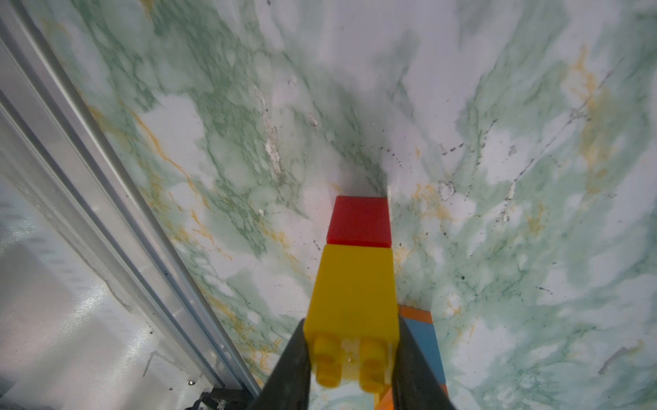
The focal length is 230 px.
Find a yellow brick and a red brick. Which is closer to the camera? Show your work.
Yellow brick: pixel (353, 295), depth ≈ 8.6 cm
Red brick: pixel (359, 222), depth ≈ 12.0 cm
Comparison: 8.6 < 12.0
Answer: yellow brick
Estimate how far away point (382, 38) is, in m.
0.102
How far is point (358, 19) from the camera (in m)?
0.099
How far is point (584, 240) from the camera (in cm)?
14.4
